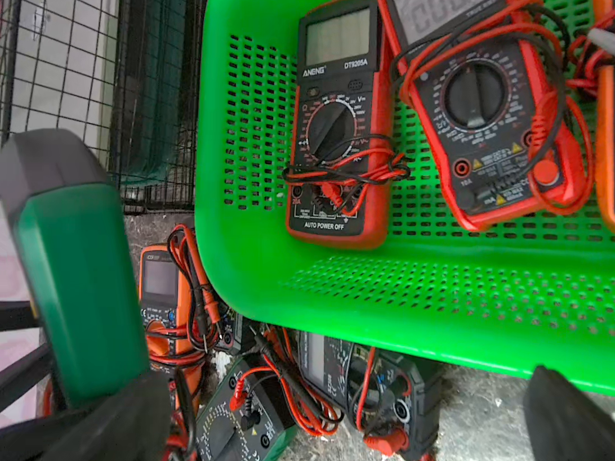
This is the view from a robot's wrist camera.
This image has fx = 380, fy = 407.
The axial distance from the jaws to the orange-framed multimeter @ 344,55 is 0.24 m.
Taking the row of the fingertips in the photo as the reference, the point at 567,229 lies above it.
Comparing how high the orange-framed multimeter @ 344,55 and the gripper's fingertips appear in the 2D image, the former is higher.
